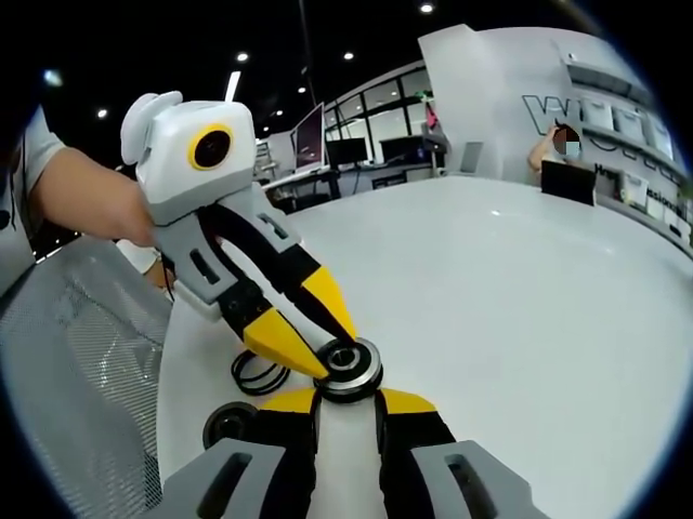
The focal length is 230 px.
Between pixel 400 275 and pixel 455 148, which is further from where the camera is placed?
pixel 455 148

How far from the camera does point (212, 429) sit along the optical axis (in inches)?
3.49

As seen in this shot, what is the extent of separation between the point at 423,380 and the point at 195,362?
0.618ft

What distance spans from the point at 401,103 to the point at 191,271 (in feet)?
12.518

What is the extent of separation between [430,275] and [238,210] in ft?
0.624

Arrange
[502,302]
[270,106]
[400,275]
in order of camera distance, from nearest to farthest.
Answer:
[502,302], [400,275], [270,106]

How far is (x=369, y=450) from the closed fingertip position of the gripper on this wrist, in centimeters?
4.4

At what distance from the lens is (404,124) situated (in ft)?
9.470

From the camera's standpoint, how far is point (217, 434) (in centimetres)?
8.6

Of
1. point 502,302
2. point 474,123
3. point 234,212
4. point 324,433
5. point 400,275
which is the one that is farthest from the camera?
point 474,123

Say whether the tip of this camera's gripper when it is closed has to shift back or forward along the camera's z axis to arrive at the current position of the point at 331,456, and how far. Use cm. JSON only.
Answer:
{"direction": "back", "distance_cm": 3.4}

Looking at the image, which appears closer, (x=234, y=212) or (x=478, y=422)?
(x=478, y=422)

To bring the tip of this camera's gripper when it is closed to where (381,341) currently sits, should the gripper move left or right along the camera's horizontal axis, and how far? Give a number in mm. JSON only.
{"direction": "right", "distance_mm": 20}

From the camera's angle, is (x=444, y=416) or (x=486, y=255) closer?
(x=444, y=416)

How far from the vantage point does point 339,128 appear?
3.662 meters

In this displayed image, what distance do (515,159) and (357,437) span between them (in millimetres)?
2464

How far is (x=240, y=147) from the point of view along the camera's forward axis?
0.346 feet

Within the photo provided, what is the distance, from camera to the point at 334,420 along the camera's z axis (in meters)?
0.112

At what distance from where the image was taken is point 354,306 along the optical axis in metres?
0.206

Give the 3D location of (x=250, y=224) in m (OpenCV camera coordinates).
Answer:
(-0.062, -0.033, 0.134)

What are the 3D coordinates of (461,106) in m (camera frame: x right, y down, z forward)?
(1.127, -1.685, 1.609)

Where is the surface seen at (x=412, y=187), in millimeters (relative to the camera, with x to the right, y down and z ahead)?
(227, -314, 754)

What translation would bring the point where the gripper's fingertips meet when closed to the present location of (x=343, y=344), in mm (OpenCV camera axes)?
(-7, -20, 10)

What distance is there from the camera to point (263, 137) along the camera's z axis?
3.928 metres

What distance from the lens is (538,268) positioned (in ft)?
0.659

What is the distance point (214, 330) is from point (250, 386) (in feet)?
0.316

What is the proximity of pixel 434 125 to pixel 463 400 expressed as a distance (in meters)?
2.510
